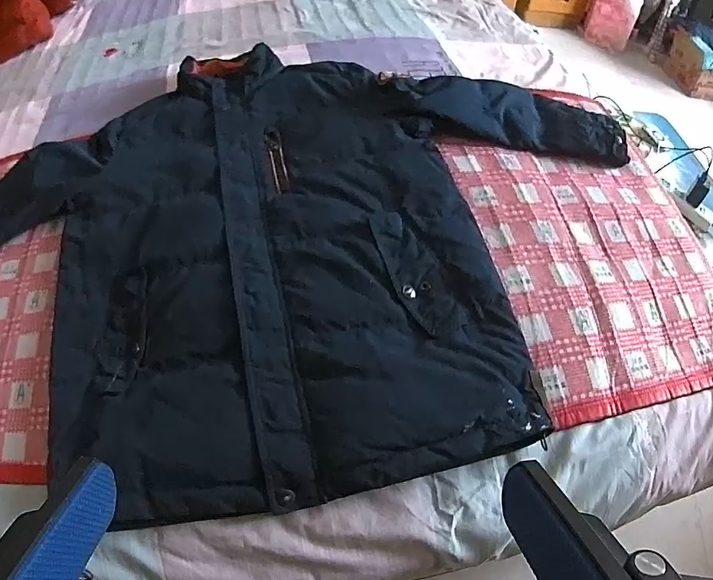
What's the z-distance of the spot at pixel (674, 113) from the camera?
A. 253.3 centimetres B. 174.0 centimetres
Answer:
B
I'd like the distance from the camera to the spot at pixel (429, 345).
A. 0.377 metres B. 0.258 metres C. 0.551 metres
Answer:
C
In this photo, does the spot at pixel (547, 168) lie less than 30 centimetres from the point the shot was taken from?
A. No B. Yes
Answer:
A
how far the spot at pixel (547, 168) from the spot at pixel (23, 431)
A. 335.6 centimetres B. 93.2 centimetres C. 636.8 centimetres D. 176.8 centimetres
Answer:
B
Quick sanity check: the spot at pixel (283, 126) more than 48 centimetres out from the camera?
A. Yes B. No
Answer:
A
